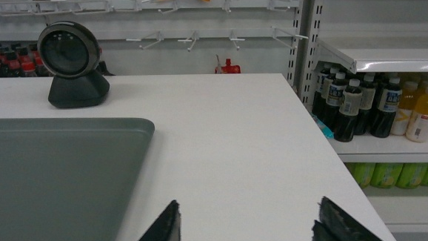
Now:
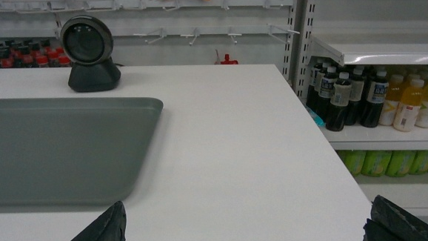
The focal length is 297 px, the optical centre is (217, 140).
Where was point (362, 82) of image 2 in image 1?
[373, 89]
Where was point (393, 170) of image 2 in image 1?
[404, 181]
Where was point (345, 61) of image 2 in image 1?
[357, 68]
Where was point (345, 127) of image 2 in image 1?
[354, 137]
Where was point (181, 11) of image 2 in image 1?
[180, 13]
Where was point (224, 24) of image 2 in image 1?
[225, 27]
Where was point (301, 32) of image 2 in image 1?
[308, 36]
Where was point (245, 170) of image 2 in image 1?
[254, 219]
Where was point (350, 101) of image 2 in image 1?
[360, 110]
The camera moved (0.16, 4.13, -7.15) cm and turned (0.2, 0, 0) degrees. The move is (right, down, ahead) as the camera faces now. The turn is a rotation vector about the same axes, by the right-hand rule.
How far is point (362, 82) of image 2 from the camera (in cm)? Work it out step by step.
In image 1: (373, 89)
Lens distortion: small
Corrected for the turn = (373, 89) rotated by (-0.2, 0, 0) degrees = (373, 90)
Parallax in x = 373 − 362 = 11 px
Pixels from centre = 373 − 217 = 156 px
Depth = (focal length × move right − pixels from centre × move ahead) ÷ parallax = (297 × 0.16 − 156 × (-7.15)) ÷ 11 = (47.52 − (-1115.4)) ÷ 11 = 1162.92 ÷ 11 = 105.7 cm
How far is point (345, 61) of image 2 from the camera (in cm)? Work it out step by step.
In image 1: (357, 68)
Lens distortion: small
Corrected for the turn = (357, 68) rotated by (-0.2, 0, 0) degrees = (357, 69)
Parallax in x = 357 − 345 = 12 px
Pixels from centre = 357 − 217 = 140 px
Depth = (focal length × move right − pixels from centre × move ahead) ÷ parallax = (297 × 0.16 − 140 × (-7.15)) ÷ 12 = (47.52 − (-1001)) ÷ 12 = 1048.52 ÷ 12 = 87.4 cm
